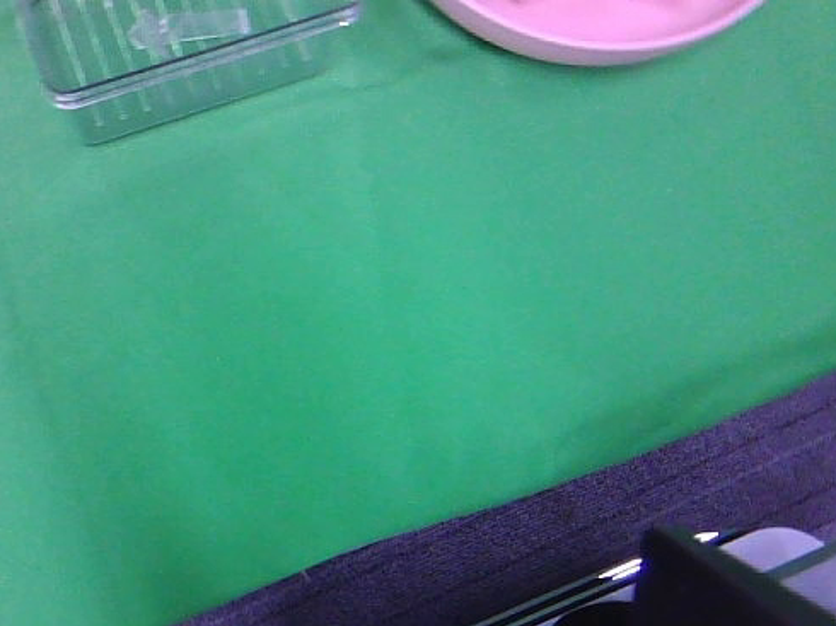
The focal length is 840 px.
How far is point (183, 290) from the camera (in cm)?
36.5
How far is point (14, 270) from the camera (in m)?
0.363
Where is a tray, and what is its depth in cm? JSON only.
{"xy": [178, 62], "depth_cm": 33.9}
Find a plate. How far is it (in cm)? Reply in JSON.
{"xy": [587, 26], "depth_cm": 39.3}
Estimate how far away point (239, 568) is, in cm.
34.2
